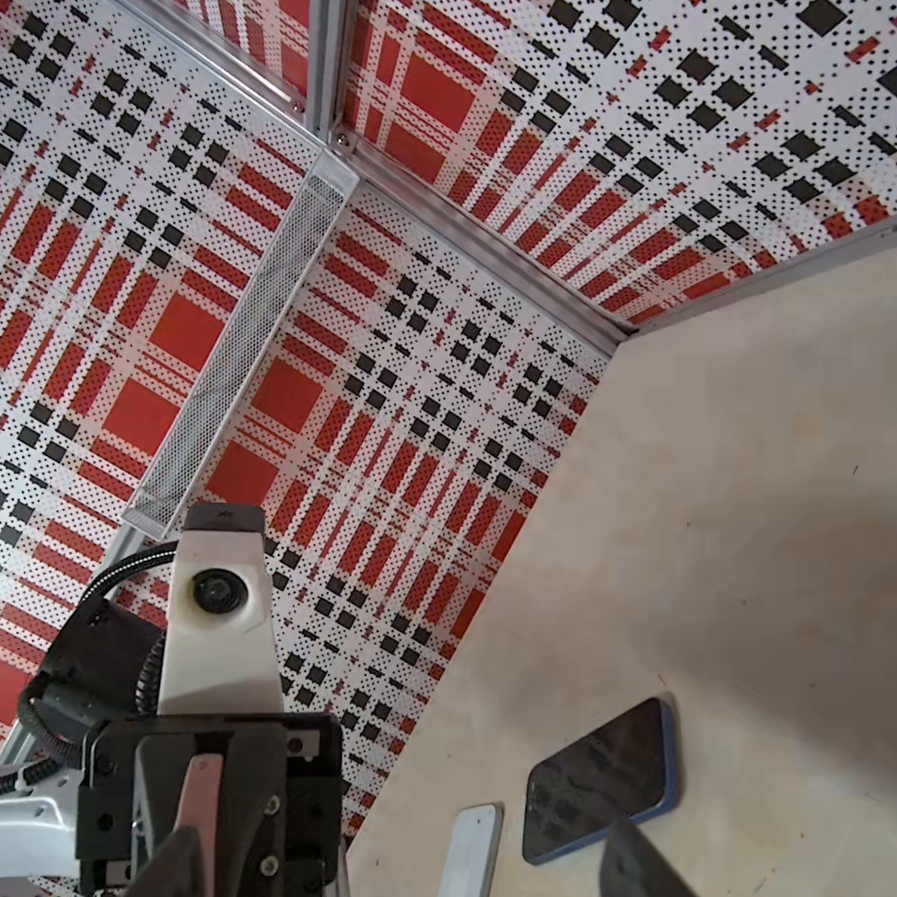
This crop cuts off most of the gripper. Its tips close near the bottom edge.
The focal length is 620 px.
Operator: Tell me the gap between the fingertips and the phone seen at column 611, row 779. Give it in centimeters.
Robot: Around 36.4 centimeters.
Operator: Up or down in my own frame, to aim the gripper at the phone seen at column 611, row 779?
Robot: Down.
